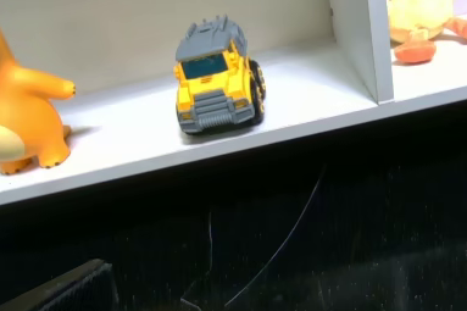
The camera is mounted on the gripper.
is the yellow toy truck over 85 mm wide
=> No
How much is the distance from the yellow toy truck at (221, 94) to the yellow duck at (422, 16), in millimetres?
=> 190 mm
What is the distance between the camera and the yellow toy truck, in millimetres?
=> 281 mm
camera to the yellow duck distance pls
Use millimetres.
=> 336 mm
